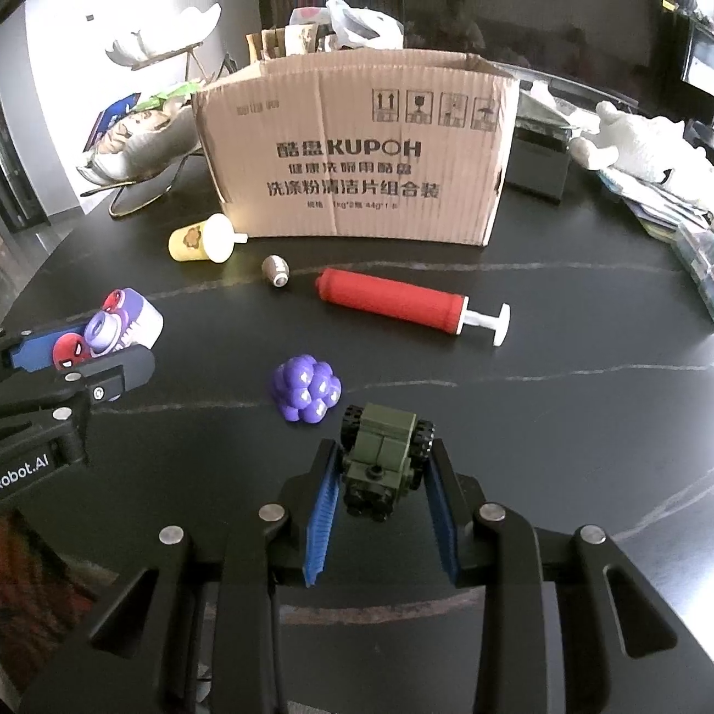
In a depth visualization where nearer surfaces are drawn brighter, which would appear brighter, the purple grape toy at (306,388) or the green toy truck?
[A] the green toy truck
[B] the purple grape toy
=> A
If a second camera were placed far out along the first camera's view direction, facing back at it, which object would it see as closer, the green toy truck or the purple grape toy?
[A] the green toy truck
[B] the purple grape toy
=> B
